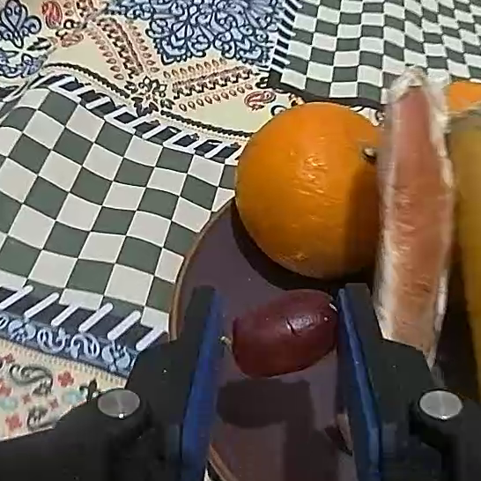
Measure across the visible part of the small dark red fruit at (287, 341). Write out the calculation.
Actual size ≈ 1.8 cm
Opposite edges: (270, 299), (299, 371)
Size in the image = sqrt((299 - 270)^2 + (371 - 299)^2) = 78 px
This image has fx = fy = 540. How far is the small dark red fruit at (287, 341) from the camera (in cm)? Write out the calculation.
Distance from the camera = focal length * actual size / size in the image = 540 * 1.8 / 78 = 12.5 cm
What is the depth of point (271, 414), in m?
0.156
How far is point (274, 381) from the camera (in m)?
0.166
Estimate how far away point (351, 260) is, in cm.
18.8
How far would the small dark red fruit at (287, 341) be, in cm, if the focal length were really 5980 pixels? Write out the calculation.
Distance from the camera = focal length * actual size / size in the image = 5980 * 1.8 / 78 = 138.0 cm
